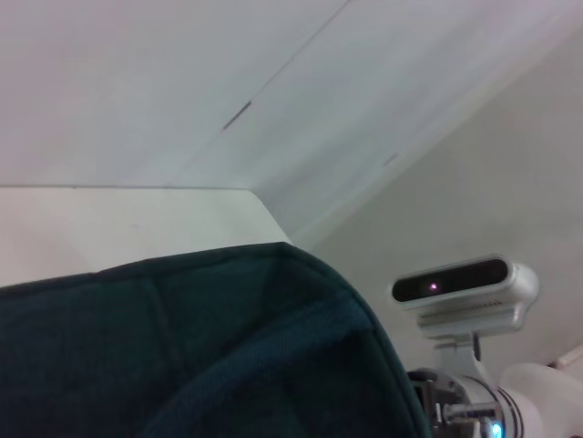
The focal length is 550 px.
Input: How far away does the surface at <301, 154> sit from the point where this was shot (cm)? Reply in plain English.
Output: The z-distance from the camera to the surface at <301, 154> is 85.5 centimeters.
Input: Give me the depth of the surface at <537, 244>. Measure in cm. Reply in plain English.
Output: The surface at <537, 244> sits 158.1 centimeters from the camera.
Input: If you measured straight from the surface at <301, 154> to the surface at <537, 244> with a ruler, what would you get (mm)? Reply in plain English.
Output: Between the surface at <301, 154> and the surface at <537, 244>, the distance is 1013 millimeters.
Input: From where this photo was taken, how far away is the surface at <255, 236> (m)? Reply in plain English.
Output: The surface at <255, 236> lies at roughly 0.756 meters from the camera.
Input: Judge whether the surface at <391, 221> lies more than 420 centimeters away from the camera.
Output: no
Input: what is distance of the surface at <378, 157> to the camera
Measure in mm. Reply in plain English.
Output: The surface at <378, 157> is at a depth of 1220 millimeters.
